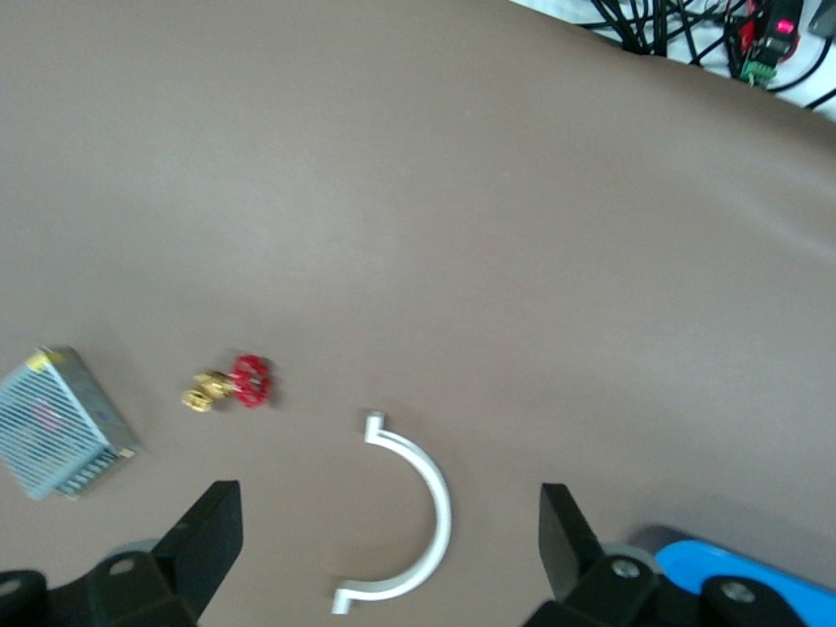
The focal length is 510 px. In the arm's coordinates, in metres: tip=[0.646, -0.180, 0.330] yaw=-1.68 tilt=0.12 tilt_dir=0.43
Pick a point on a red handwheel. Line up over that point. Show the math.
Red handwheel: pixel (251, 371)
Spot straight below the gripper: (433, 385)
Offset right in the picture ≈ -0.170 m
Offset up in the picture ≈ 0.020 m
Picture right, in the arm's axes = (cos(yaw), sin(yaw)) = (cos(-1.68), sin(-1.68)) = (-0.109, -0.994)
Picture up, in the arm's axes = (-sin(yaw), cos(yaw)) = (0.994, -0.109)
Move = offset right · picture right + offset up · picture up = -0.170 · (-0.109, -0.994) + 0.020 · (0.994, -0.109) = (0.038, 0.167) m
Goal = tip + move = (0.646, -0.180) + (0.038, 0.167) = (0.684, -0.013) m
Distance to move = √(0.038² + 0.167²) = 0.171 m
Lined up before the move (within 0.02 m)? 0.171 ≥ 0.02, so no
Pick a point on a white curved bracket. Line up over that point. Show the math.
White curved bracket: pixel (353, 591)
Spot straight below the gripper: (433, 385)
Offset right in the picture ≈ -0.081 m
Offset up in the picture ≈ -0.197 m
Picture right, in the arm's axes = (cos(yaw), sin(yaw)) = (cos(-1.68), sin(-1.68)) = (-0.109, -0.994)
Picture up, in the arm's axes = (-sin(yaw), cos(yaw)) = (0.994, -0.109)
Move = offset right · picture right + offset up · picture up = -0.081 · (-0.109, -0.994) + (-0.197) · (0.994, -0.109) = (-0.187, 0.102) m
Goal = tip + move = (0.646, -0.180) + (-0.187, 0.102) = (0.459, -0.078) m
Distance to move = √((-0.187)² + 0.102²) = 0.213 m
Lined up before the move (within 0.02 m)? 0.213 ≥ 0.02, so no
